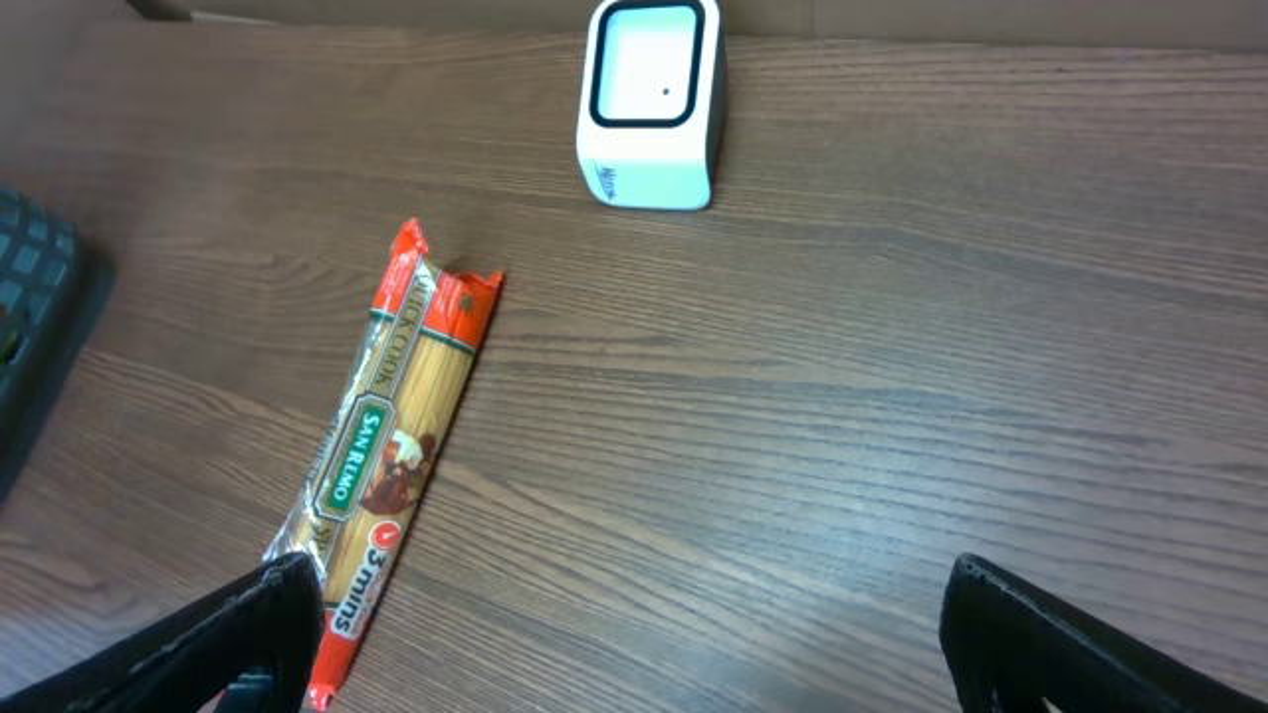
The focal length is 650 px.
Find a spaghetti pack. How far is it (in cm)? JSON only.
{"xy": [349, 517], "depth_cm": 40.0}
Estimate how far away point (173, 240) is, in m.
0.606
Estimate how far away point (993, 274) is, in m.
0.383
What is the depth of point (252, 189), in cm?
60.0
